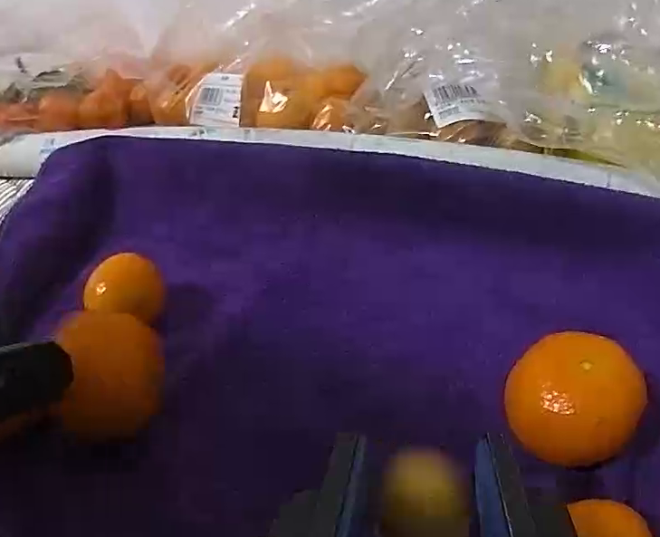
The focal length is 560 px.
(1) Where in the image can you see a mandarin?
Solution: <575, 397>
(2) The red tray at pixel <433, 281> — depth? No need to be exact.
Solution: not in view
(3) Looking at this photo, what's the depth of the towel at pixel <411, 253>? No need to be exact.
Solution: 9 inches
(4) For the log: distance between the spot at <494, 241> and the spot at <174, 358>? No need to be exact.
Solution: 5 inches
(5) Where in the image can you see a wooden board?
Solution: wooden board not visible
